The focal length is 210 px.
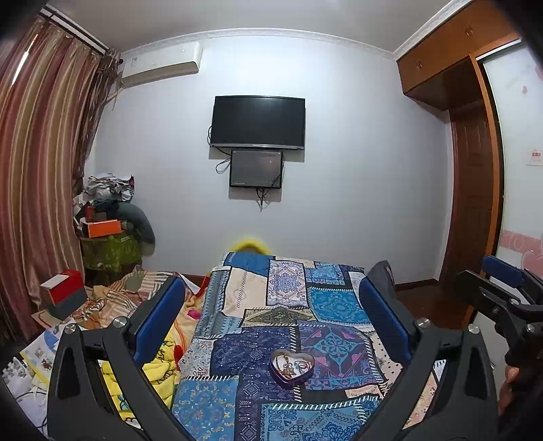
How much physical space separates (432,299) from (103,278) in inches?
123.98

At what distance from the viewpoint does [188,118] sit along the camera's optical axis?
1.545 meters

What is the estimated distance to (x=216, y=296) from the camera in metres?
0.733

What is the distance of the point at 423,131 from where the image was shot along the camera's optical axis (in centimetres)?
161.4

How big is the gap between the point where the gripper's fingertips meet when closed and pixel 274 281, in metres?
0.816

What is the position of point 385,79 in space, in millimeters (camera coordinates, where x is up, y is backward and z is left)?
(1406, -1531, -1140)

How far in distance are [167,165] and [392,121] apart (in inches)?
82.76

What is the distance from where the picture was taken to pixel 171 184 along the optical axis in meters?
1.618

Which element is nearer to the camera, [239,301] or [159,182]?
[239,301]

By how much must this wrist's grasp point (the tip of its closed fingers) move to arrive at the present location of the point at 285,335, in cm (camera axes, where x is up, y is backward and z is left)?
(-27.3, -35.6, -3.6)

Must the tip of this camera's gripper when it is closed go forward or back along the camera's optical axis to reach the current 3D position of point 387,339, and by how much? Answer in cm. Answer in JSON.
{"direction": "back", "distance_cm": 5.3}

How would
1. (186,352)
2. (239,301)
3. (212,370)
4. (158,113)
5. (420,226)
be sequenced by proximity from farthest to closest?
(420,226)
(158,113)
(239,301)
(186,352)
(212,370)

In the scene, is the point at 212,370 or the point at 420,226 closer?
the point at 212,370

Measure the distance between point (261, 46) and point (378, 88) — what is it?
1.193m

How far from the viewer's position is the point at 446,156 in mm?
1659

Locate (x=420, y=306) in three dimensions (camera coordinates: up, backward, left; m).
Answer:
(-0.865, -1.542, -1.462)

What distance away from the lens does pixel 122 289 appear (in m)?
0.907

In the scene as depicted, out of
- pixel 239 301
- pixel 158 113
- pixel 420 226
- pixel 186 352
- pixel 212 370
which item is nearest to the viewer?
pixel 212 370

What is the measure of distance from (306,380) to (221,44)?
2366mm

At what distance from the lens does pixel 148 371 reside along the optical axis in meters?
0.358

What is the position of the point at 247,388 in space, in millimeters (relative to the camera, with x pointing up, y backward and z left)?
(-346, -319, 50)

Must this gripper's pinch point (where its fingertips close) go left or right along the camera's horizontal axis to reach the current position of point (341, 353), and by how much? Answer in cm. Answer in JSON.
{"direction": "right", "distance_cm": 17.4}

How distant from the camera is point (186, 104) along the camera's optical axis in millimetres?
1525

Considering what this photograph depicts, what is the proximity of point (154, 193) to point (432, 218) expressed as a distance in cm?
275.4

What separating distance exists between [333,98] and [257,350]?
186.8cm

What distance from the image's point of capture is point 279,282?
0.901m

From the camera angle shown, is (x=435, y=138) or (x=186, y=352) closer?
(x=186, y=352)
